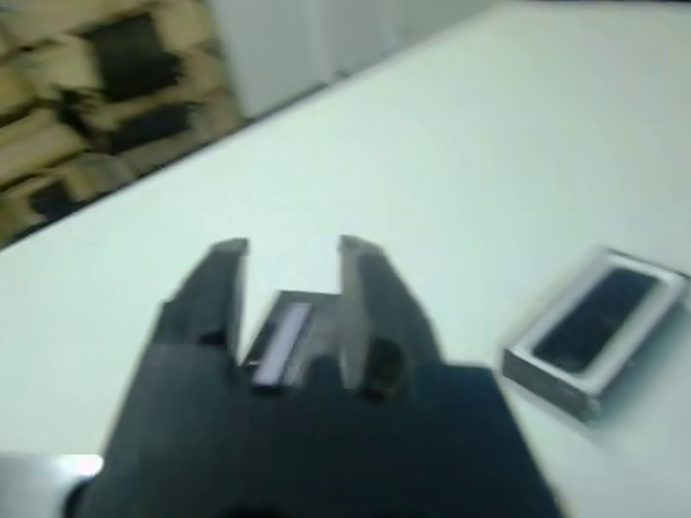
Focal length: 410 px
nearer the camera? pixel (503, 183) or pixel (197, 26) Answer: pixel (503, 183)
Which is further into the scene, pixel (325, 7) or pixel (657, 469)? Answer: pixel (325, 7)
Pixel (176, 86) is how far from the camera? A rough figure will do. Answer: 230 cm
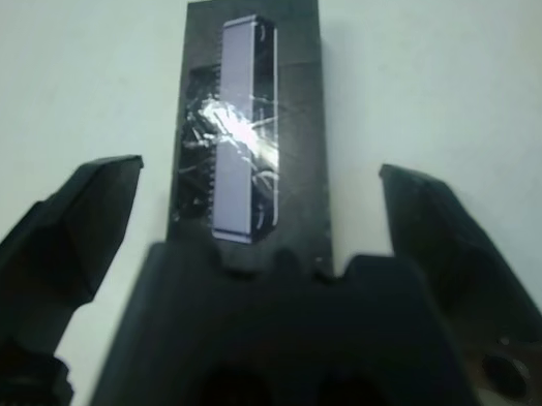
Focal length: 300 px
Pixel (357, 112) is how far from the camera? A rough figure will do. Answer: 13 cm
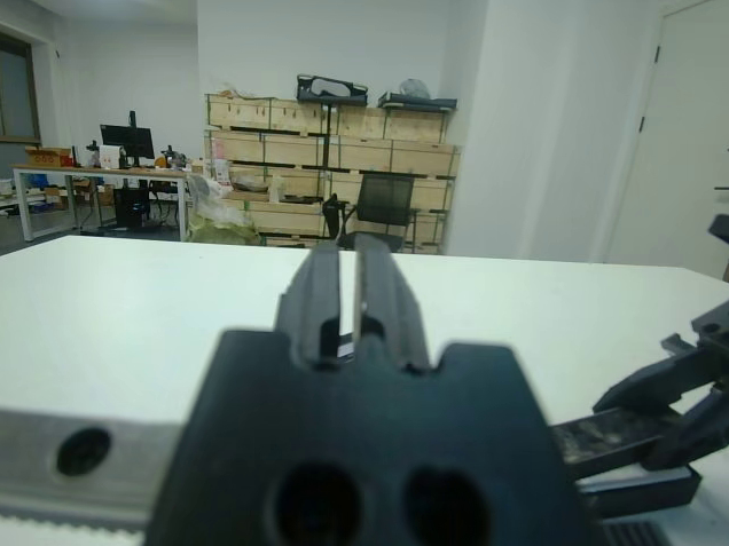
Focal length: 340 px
Pixel (363, 84) is how far from the camera? A rough figure will do. Answer: 313 cm
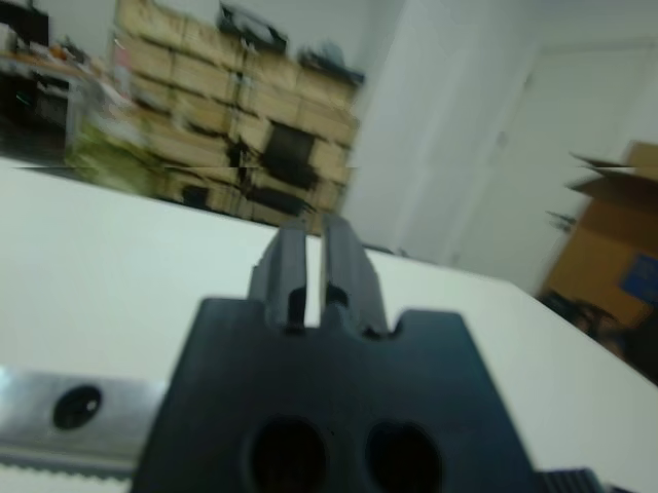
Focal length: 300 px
Pixel (528, 201) is how far from the camera? A rough figure will do. Answer: 212 cm
